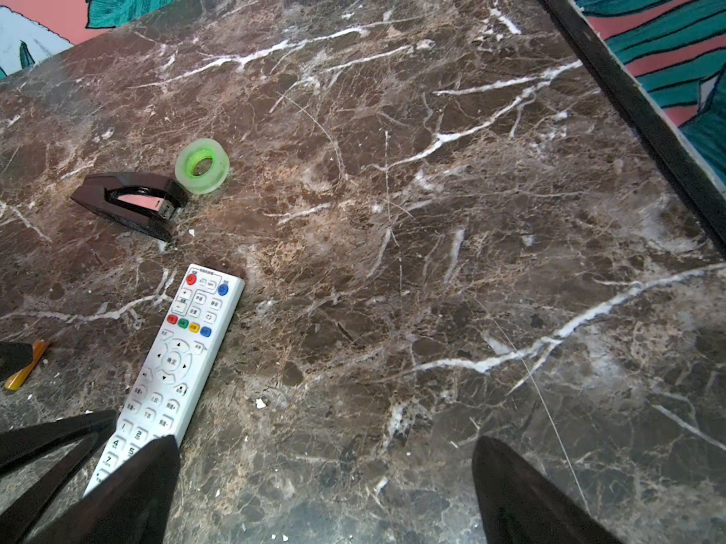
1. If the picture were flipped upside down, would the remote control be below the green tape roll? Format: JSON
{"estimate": "no"}
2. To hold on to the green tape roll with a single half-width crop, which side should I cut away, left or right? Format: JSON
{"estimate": "right"}
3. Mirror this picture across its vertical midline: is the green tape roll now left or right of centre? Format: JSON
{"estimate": "right"}
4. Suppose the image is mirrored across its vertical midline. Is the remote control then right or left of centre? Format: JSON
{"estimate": "right"}
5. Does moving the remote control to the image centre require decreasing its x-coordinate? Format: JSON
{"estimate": "no"}
